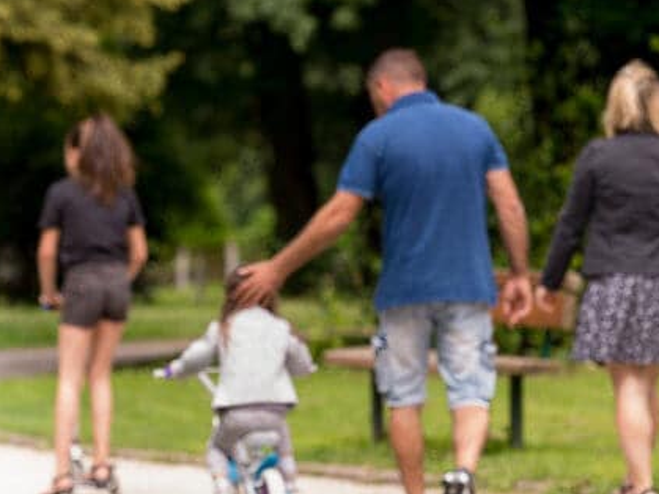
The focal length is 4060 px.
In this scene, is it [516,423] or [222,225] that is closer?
[516,423]

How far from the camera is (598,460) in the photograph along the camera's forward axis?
72.8ft

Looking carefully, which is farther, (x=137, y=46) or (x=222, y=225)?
(x=222, y=225)

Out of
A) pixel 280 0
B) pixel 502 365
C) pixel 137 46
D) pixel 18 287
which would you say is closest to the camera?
pixel 502 365

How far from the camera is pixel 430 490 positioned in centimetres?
2052

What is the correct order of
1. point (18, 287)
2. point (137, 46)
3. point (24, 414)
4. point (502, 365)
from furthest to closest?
point (18, 287), point (137, 46), point (24, 414), point (502, 365)

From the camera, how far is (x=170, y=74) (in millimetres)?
55880

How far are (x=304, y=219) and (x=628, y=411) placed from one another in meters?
41.0

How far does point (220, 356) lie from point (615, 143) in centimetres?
244

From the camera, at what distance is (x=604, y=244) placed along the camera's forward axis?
709 inches

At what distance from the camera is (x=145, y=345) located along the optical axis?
47.3m

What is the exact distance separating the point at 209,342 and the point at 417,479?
1036mm

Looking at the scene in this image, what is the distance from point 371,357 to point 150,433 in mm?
4109

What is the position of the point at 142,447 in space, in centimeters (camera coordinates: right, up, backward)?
(-116, -124, -2508)

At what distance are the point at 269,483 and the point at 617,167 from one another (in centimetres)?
270

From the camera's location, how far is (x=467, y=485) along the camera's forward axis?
1631 cm

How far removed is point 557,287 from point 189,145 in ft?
167

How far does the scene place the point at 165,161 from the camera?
65836 mm

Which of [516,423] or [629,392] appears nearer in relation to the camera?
[629,392]

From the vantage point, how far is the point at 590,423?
26685 mm

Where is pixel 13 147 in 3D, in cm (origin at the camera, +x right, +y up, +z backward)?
(-515, 163, -6608)

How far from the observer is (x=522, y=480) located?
67.2ft

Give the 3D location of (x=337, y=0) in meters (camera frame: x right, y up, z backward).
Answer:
(0.09, 2.87, -47.26)
